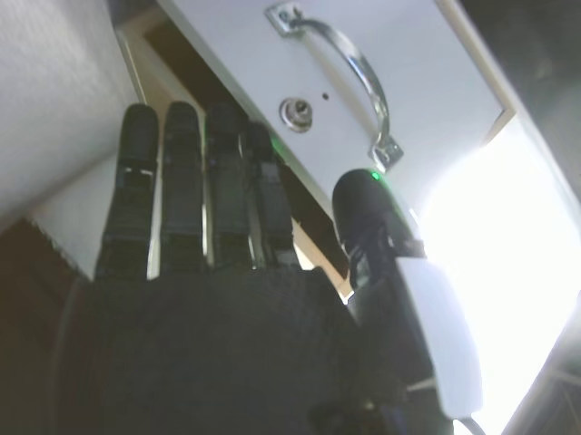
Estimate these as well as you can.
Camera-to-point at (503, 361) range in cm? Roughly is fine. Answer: Close to 51 cm.
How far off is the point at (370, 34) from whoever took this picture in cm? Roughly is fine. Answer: I'd estimate 26 cm.
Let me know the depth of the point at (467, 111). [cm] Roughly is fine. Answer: Approximately 29 cm.
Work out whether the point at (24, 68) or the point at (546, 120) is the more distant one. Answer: My answer is the point at (546, 120).
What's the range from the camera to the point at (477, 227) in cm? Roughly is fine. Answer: The point at (477, 227) sits about 52 cm away.
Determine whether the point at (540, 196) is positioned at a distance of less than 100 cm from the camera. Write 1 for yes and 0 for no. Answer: 1
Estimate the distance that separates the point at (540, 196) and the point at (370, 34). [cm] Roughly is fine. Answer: Around 55 cm.
